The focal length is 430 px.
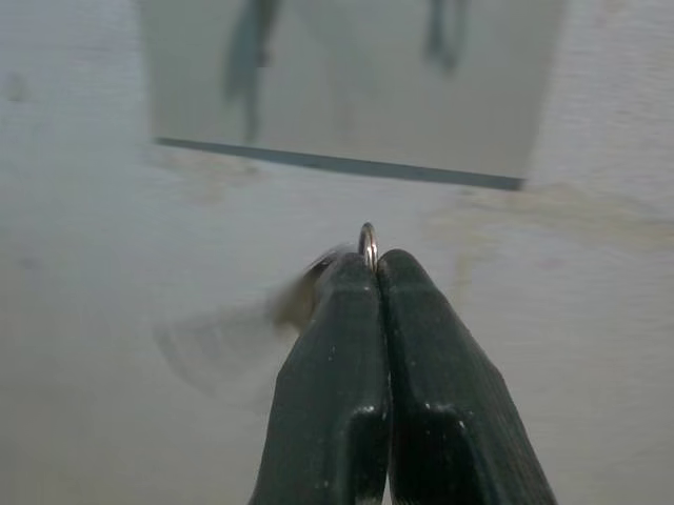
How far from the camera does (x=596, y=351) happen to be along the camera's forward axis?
30.4cm

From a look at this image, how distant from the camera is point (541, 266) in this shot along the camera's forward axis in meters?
0.292

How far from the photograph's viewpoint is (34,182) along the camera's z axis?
1.314 feet

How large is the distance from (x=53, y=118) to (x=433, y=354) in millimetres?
419

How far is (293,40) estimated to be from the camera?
27.7 centimetres

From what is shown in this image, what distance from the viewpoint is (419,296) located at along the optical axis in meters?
0.074

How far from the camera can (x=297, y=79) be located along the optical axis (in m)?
0.287

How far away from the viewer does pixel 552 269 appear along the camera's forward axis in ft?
0.954

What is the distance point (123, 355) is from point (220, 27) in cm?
34.4

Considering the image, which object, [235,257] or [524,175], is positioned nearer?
[524,175]

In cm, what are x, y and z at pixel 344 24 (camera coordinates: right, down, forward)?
(0.4, -14.2, 26.5)

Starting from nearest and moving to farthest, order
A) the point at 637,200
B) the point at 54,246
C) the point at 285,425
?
the point at 285,425 → the point at 637,200 → the point at 54,246

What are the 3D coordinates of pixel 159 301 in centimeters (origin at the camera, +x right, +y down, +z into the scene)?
(-17.2, 4.8, 41.0)

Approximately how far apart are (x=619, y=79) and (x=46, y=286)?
531mm

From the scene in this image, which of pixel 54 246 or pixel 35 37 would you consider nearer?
pixel 35 37

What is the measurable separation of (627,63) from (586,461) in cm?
29.5

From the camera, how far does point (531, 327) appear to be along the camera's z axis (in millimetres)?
311

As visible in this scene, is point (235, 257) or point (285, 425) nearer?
point (285, 425)

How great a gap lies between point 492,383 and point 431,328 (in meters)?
0.012

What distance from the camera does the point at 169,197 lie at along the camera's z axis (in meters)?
0.360

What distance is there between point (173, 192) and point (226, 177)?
2.19 inches

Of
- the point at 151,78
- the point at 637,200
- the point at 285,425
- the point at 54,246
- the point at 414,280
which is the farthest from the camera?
the point at 54,246

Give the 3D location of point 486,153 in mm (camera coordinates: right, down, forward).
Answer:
(95, -63, 272)
